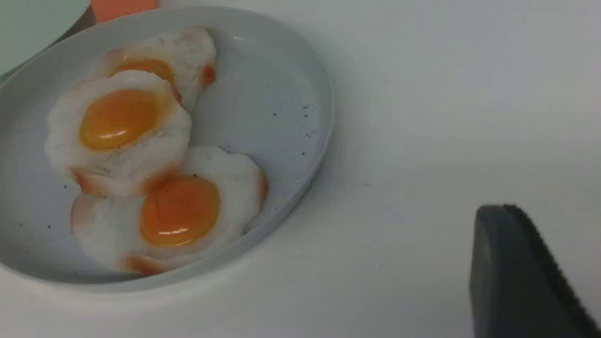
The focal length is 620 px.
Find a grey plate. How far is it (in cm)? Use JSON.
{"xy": [267, 105], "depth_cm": 33.6}
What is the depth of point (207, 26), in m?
0.378
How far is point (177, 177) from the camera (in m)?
0.295
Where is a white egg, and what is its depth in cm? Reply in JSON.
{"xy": [131, 243], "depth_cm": 27.4}
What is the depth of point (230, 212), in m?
0.279
